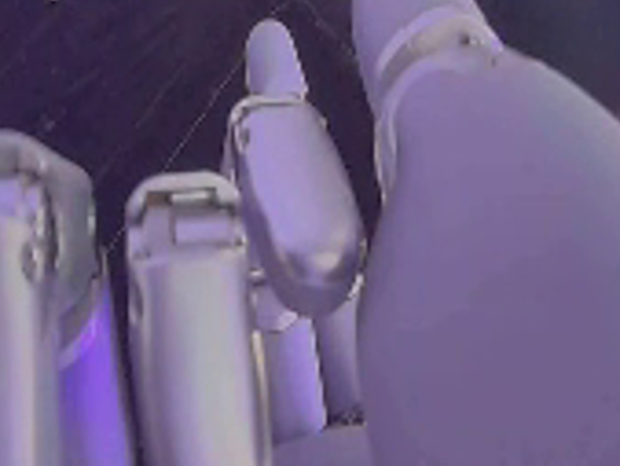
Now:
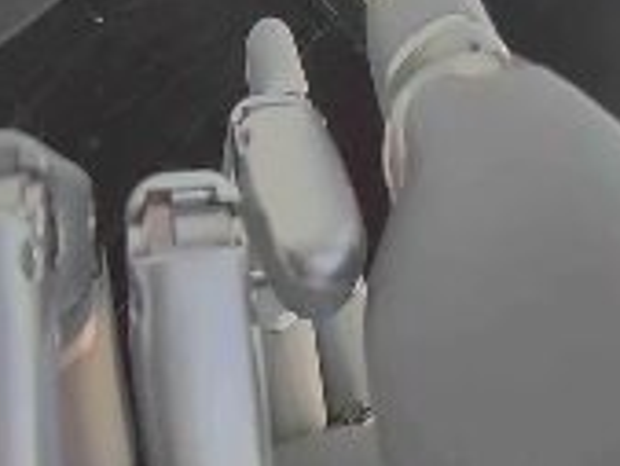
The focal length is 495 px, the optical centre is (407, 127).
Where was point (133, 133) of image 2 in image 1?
[90, 113]
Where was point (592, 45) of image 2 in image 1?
[553, 19]
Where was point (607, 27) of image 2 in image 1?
[568, 0]
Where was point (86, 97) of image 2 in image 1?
[42, 77]
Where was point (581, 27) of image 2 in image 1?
[542, 0]
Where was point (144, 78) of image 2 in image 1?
[101, 57]
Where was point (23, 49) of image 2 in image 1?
out of view
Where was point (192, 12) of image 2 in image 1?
out of view
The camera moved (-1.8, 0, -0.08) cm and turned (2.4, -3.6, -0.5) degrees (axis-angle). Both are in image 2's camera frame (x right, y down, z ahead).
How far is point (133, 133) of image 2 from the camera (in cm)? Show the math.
In image 1: (90, 113)
Lens distortion: too large to triangulate
Depth by eye ≈ 68.0 cm
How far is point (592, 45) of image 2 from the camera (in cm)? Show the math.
In image 1: (553, 19)
Lens distortion: too large to triangulate
Depth by eye ≈ 106.5 cm
